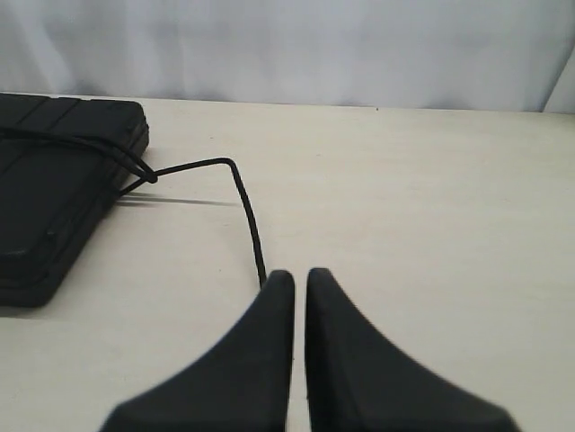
Question: Camera-wise, the surface at x=170, y=213 or the surface at x=159, y=158, which is closer?
Answer: the surface at x=170, y=213

Question: Quick one: the surface at x=488, y=392 or the surface at x=39, y=160, which is farther out from the camera?
Answer: the surface at x=39, y=160

Question: Of the two, the surface at x=368, y=137 and the surface at x=314, y=171, which is closest to the camera?
Answer: the surface at x=314, y=171

Question: Report the depth value at the surface at x=146, y=79.
Answer: about 71.0 cm

